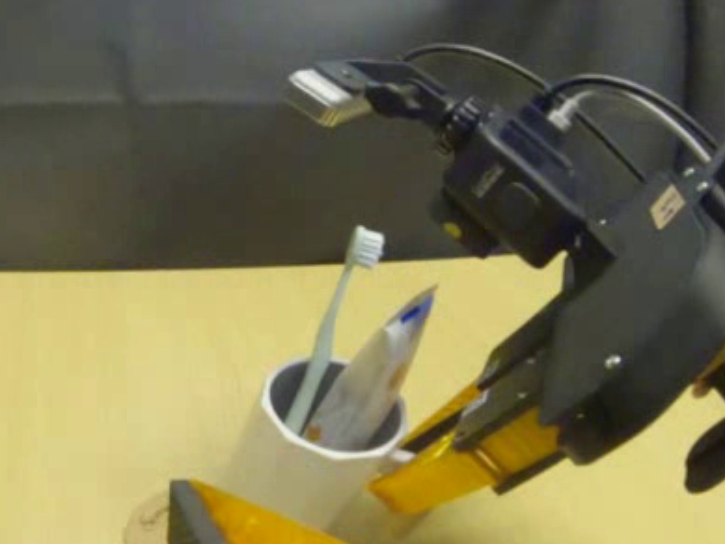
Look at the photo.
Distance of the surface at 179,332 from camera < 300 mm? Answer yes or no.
No
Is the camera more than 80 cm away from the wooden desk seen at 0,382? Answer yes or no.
No
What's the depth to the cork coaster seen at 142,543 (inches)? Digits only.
14.2
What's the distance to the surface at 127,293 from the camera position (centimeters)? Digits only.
66.2
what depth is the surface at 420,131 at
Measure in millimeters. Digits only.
877
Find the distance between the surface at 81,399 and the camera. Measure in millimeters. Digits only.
477
